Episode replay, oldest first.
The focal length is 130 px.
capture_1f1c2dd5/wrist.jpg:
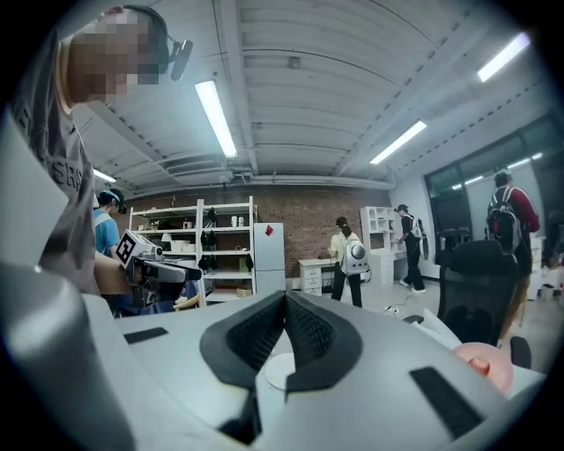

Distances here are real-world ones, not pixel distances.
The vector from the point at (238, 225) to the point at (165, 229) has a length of one hundred sixty-six centimetres.
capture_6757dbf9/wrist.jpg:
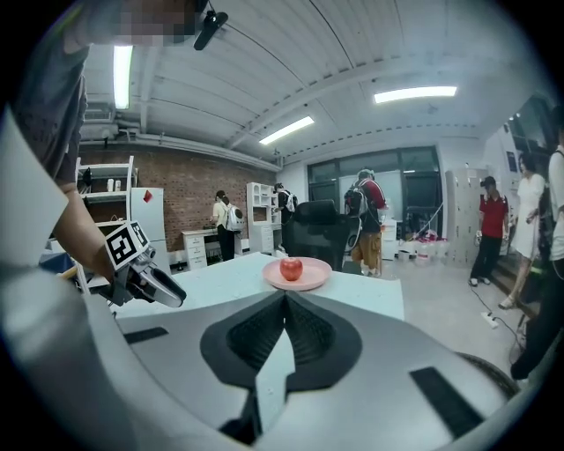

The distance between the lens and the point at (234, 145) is two hundred seventy-six centimetres.
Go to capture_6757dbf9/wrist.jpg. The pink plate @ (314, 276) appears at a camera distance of forty-five centimetres.
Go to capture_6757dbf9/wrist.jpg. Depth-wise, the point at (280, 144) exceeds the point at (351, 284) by two hundred eighty-three centimetres.
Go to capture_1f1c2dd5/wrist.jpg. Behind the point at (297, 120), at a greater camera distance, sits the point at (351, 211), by one hundred fifty-five centimetres.
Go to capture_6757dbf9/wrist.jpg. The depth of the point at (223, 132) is two hundred forty-six centimetres.
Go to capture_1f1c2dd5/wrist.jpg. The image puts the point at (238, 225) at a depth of two hundred thirty-one centimetres.
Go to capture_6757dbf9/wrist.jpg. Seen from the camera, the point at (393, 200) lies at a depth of two hundred sixty-nine centimetres.
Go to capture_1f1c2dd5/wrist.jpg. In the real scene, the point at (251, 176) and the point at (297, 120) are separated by one hundred forty-one centimetres, point to point.
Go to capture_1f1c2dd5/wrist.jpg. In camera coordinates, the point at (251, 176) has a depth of two hundred sixty-three centimetres.
